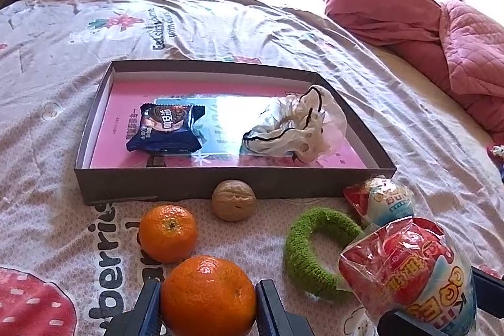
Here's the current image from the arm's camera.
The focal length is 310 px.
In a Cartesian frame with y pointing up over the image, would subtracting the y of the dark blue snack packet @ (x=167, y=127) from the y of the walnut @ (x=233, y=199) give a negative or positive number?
Negative.
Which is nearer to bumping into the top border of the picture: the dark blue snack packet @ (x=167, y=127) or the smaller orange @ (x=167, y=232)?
The dark blue snack packet.
